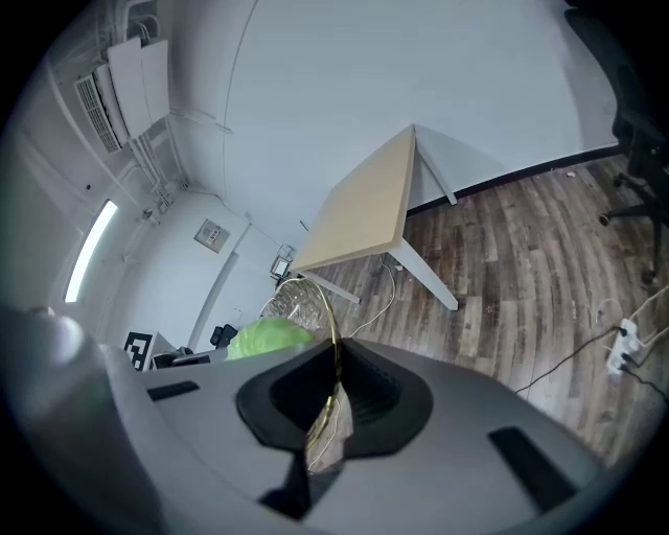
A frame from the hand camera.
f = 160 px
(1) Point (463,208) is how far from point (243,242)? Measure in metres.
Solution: Around 3.31m
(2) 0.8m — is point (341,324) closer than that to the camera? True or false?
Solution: False
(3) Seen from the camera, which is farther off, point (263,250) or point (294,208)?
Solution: Point (263,250)
